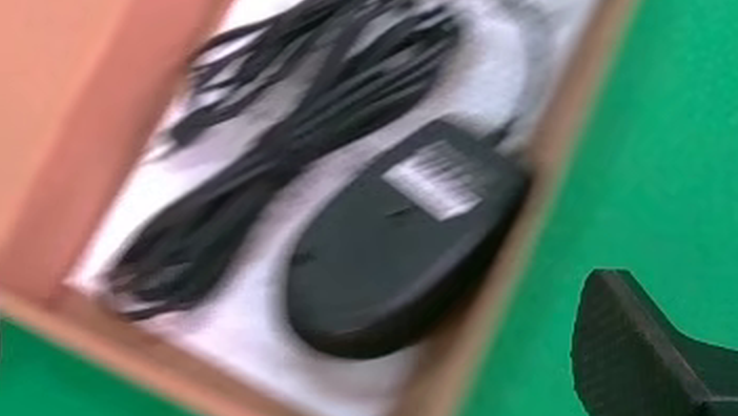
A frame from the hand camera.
Operator: Tell me the distance between the camera and the surface at [291, 412]. Use millimeters. Digits only.
Robot: 335
Operator: How much distance separates the camera from the box at [585, 104], in millimeters? Digits only. Not visible? Then just say 'n/a'.
Robot: 347
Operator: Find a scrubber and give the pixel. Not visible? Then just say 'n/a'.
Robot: n/a
